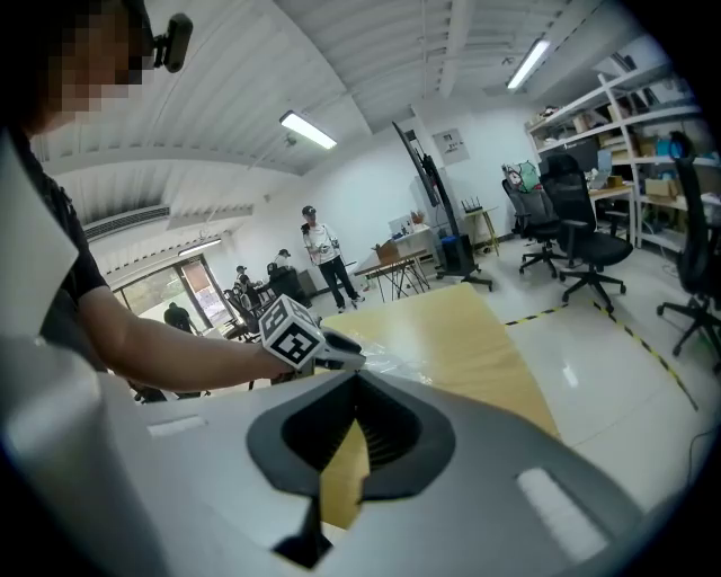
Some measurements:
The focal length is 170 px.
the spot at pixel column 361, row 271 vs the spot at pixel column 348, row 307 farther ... The spot at pixel column 348, row 307.
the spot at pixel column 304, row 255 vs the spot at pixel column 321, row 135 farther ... The spot at pixel column 304, row 255.
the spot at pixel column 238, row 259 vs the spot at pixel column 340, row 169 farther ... The spot at pixel column 238, row 259.
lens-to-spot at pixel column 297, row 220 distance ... 3.74 m.
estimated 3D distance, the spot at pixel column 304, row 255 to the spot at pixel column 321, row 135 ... 2.65 m.
